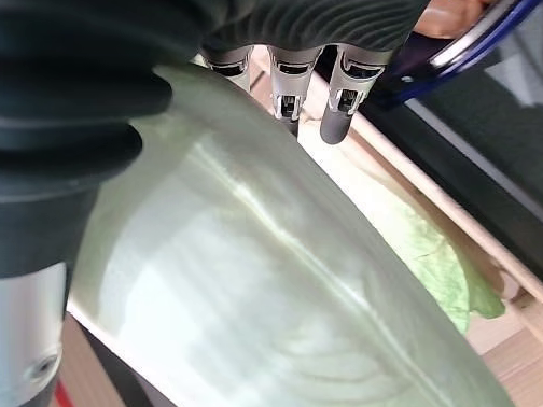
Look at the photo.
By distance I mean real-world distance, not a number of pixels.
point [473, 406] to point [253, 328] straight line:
8 cm
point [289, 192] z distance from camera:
8 cm
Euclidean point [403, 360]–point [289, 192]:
6 cm
